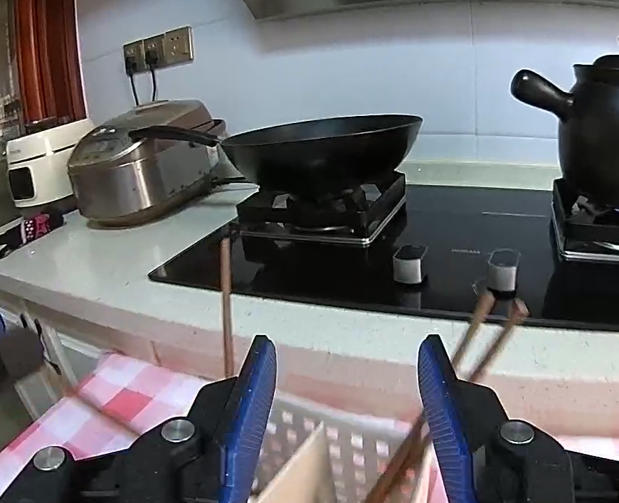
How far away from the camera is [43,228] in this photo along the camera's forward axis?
0.855 metres

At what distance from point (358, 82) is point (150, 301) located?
0.626 meters

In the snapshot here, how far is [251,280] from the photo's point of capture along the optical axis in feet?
1.773

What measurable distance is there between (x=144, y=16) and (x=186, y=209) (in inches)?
24.10

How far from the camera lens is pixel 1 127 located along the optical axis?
3.714ft

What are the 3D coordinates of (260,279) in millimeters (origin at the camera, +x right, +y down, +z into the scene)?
(-60, 35, 537)

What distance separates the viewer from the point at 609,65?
42.0 cm

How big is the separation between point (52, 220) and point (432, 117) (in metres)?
0.861

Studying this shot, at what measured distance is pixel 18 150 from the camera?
36.41 inches

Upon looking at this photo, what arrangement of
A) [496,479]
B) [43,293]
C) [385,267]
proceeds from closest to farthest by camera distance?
[496,479] → [385,267] → [43,293]

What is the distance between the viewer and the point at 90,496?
6.8 cm

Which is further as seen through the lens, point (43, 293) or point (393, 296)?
point (43, 293)

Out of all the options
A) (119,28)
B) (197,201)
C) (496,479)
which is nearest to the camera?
(496,479)

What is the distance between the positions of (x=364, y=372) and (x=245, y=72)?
82.1cm

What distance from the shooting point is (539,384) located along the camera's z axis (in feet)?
1.043

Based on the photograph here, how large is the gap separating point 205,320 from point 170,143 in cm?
47.5

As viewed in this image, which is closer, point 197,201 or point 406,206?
point 406,206

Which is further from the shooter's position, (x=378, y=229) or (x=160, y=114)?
(x=160, y=114)

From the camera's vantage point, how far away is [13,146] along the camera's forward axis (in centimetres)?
92.8

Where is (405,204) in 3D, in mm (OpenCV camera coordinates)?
(163, -80, 733)

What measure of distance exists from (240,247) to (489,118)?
0.548m

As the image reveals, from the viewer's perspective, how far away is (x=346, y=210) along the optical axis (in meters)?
0.607

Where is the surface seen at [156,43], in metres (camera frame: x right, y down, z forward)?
(-0.424, -0.554, 1.042)
